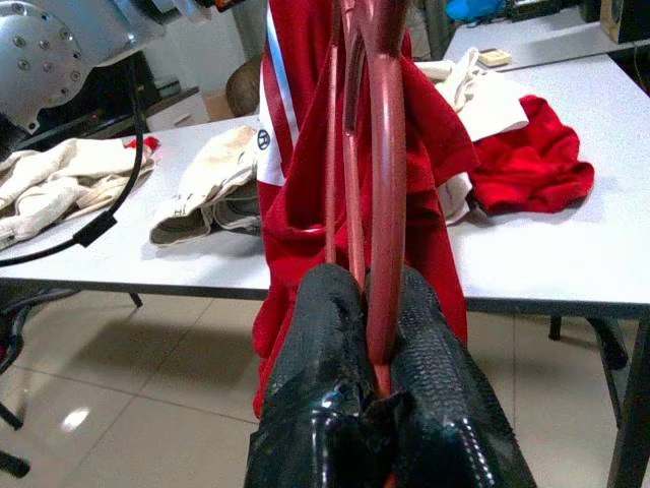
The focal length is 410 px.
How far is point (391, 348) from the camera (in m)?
0.063
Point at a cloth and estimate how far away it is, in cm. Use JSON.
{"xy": [217, 180], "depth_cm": 48.6}
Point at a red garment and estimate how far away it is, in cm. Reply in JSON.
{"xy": [531, 172], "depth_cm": 39.7}
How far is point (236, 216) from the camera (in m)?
0.508
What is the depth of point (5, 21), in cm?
22.4
